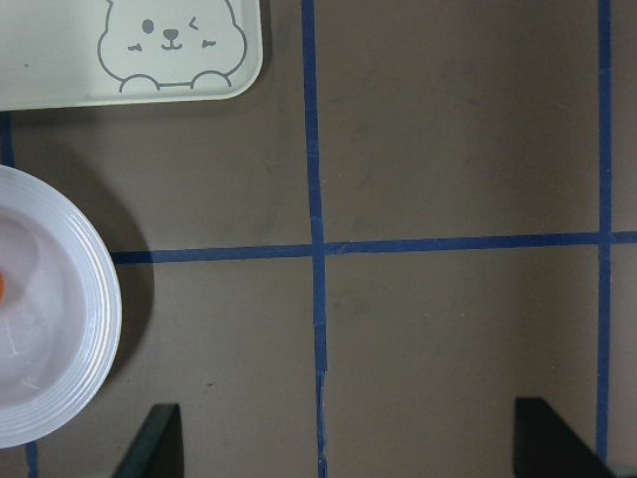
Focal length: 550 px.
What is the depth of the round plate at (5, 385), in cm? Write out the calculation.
True size ≈ 21.6 cm
Edges: (23, 173), (23, 443)
Size in the image = 443 - 173 = 270 px
Distance = focal length · true size / size in the image = 550 · 21.6 / 270 = 44.0 cm
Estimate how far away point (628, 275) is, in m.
0.461
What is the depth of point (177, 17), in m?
0.429
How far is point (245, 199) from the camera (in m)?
0.448
